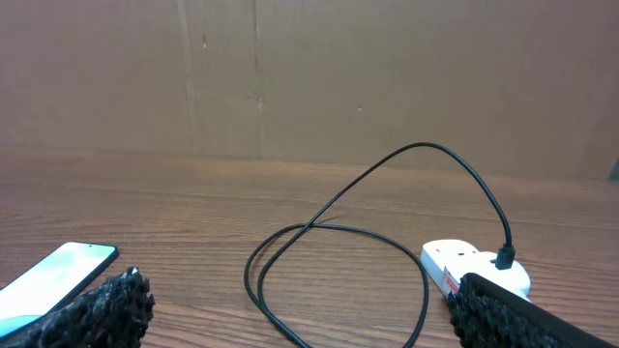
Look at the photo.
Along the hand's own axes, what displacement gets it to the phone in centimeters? Left: 27.1 cm; down: 17.1 cm; forward: 16.2 cm
